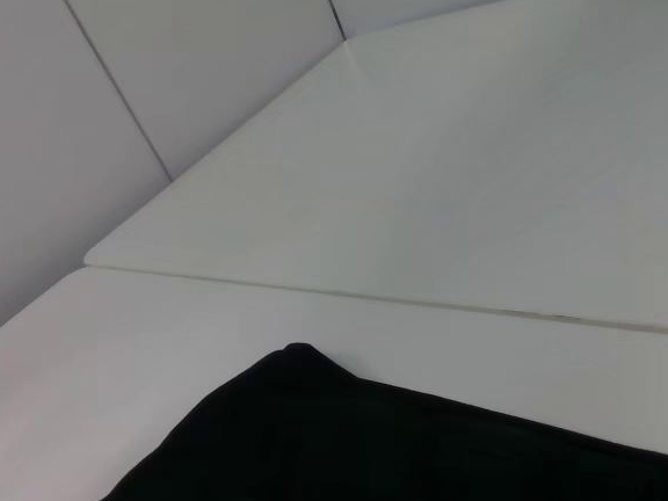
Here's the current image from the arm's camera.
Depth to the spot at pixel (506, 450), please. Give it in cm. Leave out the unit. 34.2
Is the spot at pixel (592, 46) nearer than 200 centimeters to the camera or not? yes
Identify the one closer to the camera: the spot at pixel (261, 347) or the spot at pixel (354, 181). spot at pixel (261, 347)
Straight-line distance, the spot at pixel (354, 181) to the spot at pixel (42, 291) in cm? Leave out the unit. 41.2
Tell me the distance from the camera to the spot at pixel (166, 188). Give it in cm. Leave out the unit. 89.1
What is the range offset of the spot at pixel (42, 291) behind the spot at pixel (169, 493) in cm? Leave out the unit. 42.6
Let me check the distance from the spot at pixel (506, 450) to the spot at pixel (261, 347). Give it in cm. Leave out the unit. 21.4
